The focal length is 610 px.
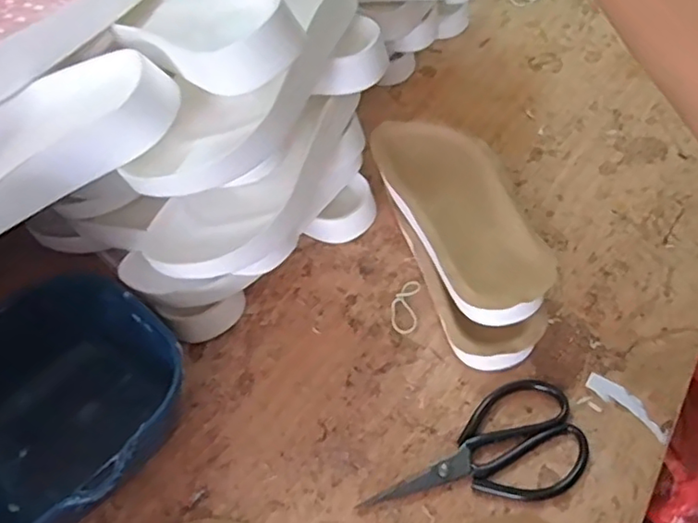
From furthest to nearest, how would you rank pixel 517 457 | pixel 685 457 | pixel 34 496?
1. pixel 685 457
2. pixel 34 496
3. pixel 517 457

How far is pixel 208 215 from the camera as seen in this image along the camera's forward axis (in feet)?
1.630

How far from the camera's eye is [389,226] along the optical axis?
610 millimetres

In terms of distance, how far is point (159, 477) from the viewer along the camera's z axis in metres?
0.500

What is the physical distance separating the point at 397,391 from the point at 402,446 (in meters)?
0.047

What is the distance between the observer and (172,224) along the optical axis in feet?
1.641

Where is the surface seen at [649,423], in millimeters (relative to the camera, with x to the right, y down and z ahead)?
(232, 126, 439)

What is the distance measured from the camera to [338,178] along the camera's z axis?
58.3 cm

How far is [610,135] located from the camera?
634 millimetres

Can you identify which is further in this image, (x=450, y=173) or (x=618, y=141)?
(x=618, y=141)

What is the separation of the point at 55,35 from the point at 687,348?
1.744 feet

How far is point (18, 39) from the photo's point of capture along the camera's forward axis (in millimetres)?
446

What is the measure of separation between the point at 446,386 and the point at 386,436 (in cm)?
6.2

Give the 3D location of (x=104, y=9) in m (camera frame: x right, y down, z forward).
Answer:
(-0.170, -0.180, 0.469)

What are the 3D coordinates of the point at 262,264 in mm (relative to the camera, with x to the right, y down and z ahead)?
(-66, 3, 510)

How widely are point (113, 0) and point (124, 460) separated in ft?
1.061

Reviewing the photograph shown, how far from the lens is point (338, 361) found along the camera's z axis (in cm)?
53.0

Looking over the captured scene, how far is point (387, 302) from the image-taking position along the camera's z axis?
1.829 ft

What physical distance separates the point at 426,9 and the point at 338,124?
0.646 ft

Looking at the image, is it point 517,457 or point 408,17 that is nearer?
point 517,457

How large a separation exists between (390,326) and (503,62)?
404 mm

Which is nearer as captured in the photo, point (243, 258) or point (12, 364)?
point (243, 258)

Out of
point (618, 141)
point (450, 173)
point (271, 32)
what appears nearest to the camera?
point (271, 32)
